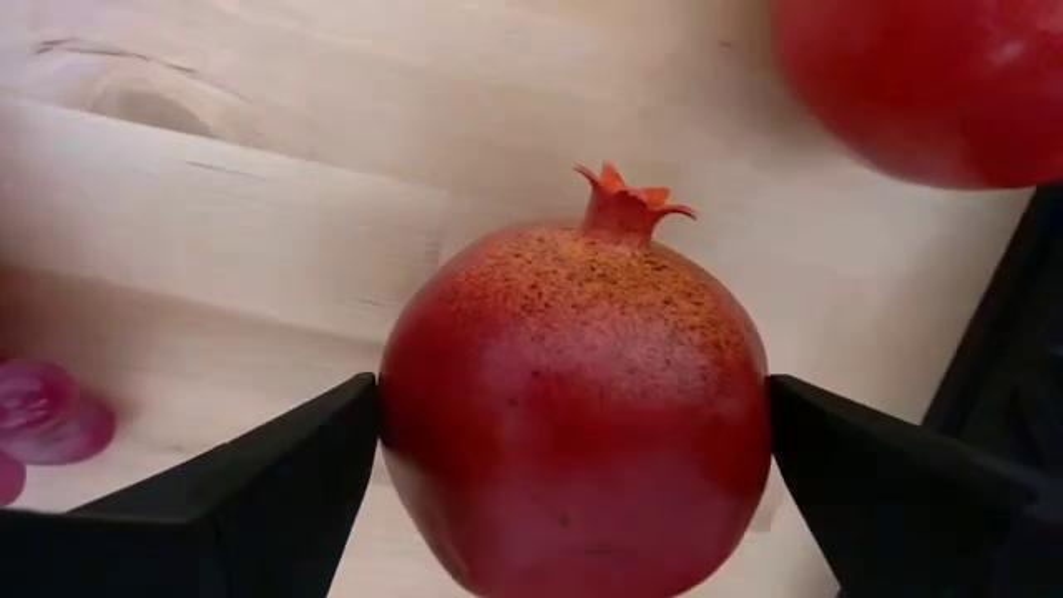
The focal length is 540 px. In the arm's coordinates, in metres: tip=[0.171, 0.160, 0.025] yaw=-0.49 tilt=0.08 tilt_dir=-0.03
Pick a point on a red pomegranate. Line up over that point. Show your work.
Red pomegranate: pixel (573, 417)
Spot straight below the gripper: (579, 394)
Offset right in the picture ≈ -0.005 m
Offset up in the picture ≈ 0.011 m (as if seen from straight overhead; perspective puts the point's pixel below the landing spot)
Picture right, in the arm's axes = (cos(yaw), sin(yaw)) = (cos(-0.49), sin(-0.49)) = (0.882, -0.471)
Picture up, in the arm's axes = (-sin(yaw), cos(yaw)) = (0.471, 0.882)
Move = offset right × picture right + offset up × picture up = -0.005 × (0.882, -0.471) + 0.011 × (0.471, 0.882) = (0.001, 0.012) m
New position = tip + move = (0.171, 0.160) + (0.001, 0.012) = (0.172, 0.172) m
Length of the move = √(0.001² + 0.012²) = 0.012 m
Lined up to begin with (within 0.02 m)? 0.012 < 0.02, so yes
